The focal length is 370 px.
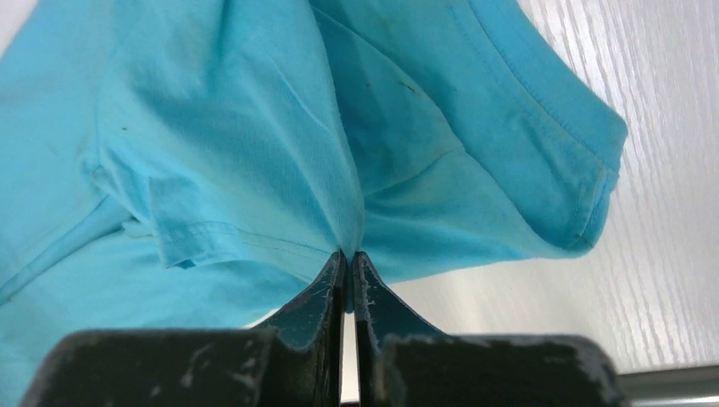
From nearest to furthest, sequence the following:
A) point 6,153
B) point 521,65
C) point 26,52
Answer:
point 521,65 → point 26,52 → point 6,153

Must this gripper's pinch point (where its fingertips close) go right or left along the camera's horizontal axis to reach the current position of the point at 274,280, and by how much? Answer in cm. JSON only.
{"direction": "left", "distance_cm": 4.8}

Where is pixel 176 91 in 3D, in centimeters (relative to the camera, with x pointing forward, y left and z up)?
(18.3, 9.2, 5.8)

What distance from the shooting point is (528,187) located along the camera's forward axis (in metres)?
0.162

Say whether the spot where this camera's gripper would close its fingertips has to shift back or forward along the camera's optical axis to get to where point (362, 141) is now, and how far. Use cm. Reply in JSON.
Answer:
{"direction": "forward", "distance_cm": 2.3}

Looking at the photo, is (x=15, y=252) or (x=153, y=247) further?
(x=15, y=252)

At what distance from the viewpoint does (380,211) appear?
0.596 ft

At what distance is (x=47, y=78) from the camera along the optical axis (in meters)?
0.213

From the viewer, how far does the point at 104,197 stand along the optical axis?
0.238 m

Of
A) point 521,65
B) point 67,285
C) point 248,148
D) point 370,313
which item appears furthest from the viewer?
point 67,285

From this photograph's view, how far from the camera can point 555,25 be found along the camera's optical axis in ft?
0.450

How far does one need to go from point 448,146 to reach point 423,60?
0.038m

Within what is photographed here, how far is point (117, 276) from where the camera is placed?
26.9 cm

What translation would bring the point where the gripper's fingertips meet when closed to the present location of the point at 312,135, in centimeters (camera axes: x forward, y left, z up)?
(1.5, 1.7, 5.2)

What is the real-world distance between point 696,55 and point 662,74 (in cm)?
1.0

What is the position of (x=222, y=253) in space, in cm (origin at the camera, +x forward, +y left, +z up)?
(22.0, 8.2, -2.8)

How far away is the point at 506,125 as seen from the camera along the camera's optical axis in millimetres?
155

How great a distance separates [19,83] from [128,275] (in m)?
0.137

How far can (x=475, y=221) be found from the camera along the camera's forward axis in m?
0.167

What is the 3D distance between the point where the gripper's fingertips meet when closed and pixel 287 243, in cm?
6.2

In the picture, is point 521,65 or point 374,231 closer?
point 521,65

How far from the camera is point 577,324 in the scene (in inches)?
7.31

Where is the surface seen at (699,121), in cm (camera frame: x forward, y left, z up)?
(13.7, -12.8, 3.2)

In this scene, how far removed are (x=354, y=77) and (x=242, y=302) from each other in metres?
0.161

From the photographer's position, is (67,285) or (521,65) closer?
(521,65)

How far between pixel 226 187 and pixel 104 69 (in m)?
0.095

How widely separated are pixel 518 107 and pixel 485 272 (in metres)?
0.084
